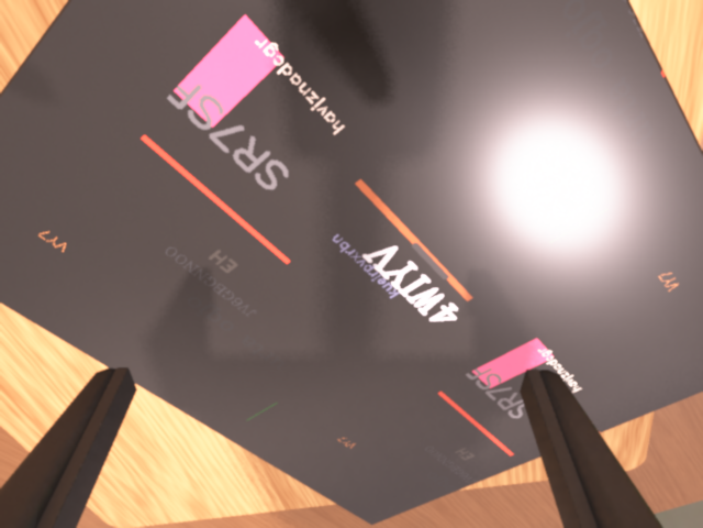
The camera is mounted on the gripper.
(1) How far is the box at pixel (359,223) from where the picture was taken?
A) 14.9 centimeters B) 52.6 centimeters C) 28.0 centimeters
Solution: A) 14.9 centimeters
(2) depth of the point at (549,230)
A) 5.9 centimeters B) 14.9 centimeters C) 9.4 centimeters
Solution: B) 14.9 centimeters
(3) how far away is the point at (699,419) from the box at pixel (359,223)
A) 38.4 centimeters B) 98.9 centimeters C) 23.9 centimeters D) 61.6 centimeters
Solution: C) 23.9 centimeters
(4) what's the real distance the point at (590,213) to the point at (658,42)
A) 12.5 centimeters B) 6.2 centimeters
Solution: B) 6.2 centimeters
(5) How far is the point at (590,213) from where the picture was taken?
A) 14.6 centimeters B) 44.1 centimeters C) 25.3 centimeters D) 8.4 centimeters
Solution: A) 14.6 centimeters
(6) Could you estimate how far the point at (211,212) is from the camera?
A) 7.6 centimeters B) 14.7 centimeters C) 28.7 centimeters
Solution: B) 14.7 centimeters
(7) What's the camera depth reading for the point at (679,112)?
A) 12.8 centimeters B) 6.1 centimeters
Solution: A) 12.8 centimeters
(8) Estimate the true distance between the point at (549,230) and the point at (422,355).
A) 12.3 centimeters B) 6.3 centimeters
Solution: B) 6.3 centimeters
